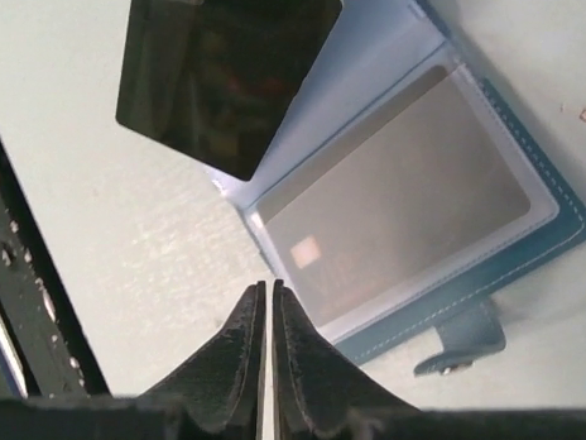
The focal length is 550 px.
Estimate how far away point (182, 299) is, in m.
0.250
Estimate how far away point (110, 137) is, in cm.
25.0
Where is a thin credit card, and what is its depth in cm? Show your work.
Position in the image: (222, 53)
Edge pixels: (130, 9), (296, 94)
Apparent size = √((296 − 130)² + (94 − 9)²) = 186 px
Physical size ≈ 5.3 cm
Distance = focal length × physical size / apparent size = 550 × 5.3 / 186 = 15.7 cm
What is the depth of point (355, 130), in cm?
18.3
